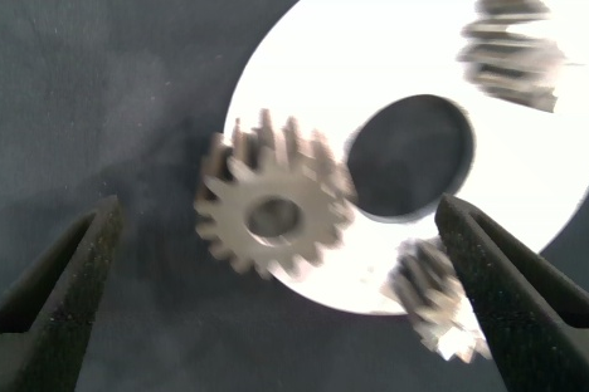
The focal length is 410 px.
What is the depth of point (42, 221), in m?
0.170
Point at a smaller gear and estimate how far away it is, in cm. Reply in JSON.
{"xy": [276, 187], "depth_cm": 10.6}
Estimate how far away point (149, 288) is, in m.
0.185
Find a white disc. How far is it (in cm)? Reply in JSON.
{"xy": [351, 55], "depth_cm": 13.6}
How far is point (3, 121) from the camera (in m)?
0.152
